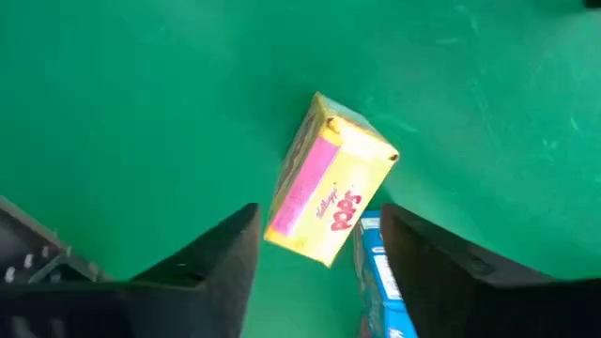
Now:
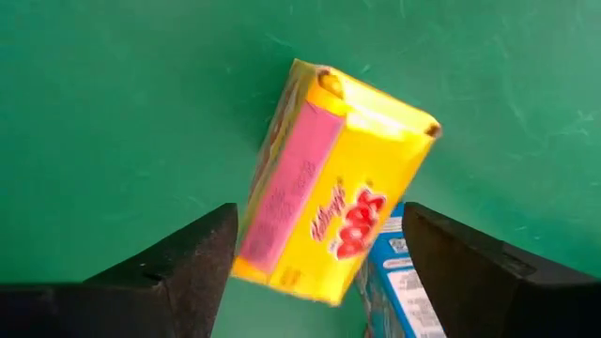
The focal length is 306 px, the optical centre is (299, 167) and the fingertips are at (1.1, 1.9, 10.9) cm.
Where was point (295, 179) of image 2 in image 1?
[308, 181]
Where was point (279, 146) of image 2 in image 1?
[300, 160]
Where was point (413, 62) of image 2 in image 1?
[407, 98]
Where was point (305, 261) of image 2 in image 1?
[311, 231]
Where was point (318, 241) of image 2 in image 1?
[320, 219]
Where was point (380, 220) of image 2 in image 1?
[358, 209]
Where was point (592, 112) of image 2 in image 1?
[555, 140]
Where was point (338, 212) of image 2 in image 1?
[332, 202]
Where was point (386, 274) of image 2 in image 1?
[373, 256]
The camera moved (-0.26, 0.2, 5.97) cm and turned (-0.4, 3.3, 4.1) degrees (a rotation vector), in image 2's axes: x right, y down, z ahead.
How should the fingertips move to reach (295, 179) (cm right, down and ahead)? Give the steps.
Same point in image 1: (308, 181)
Lens distortion: small
With the camera's turn undone = (308, 181) rotated by (0.4, -3.3, -4.1) degrees = (291, 179)
Parallax in x = 291 - 295 = -4 px, too small to triangulate
Depth ≈ 8.8 cm
Right of the camera = (x - centre x) · depth / focal length = (295 - 299) · 8.8 / 306 = -0.1 cm
Down from the camera = (y - centre y) · depth / focal length = (179 - 167) · 8.8 / 306 = 0.3 cm
Offset = (right, down, depth) - fingertips = (-0.1, 0.3, 8.8) - (1.1, 1.9, 10.9) = (-1.2, -1.6, -2.1) cm
Is that point where the fingertips would close? no
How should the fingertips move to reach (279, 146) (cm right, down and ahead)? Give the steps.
Same point in image 1: (300, 160)
Lens distortion: small
With the camera's turn undone = (300, 160) rotated by (0.4, -3.3, -4.1) degrees = (282, 158)
Parallax in y = 158 - 146 = 12 px
Pixels from centre = 158 - 167 = -9 px
Depth = (focal length · move down - pixels from centre · move ahead) / parallax = (306 · 0.2 - (-9) · 5.97) / 12 = (61.2 - (-53.73)) / 12 = 114.93 / 12 = 9.6 cm
Right of the camera = (x - centre x) · depth / focal length = (279 - 299) · 9.6 / 306 = -0.6 cm
Down from the camera = (y - centre y) · depth / focal length = (146 - 167) · 9.6 / 306 = -0.7 cm
Offset = (right, down, depth) - fingertips = (-0.6, -0.7, 9.6) - (1.1, 1.9, 10.9) = (-1.7, -2.6, -1.3) cm
Is that point where the fingertips would close? no
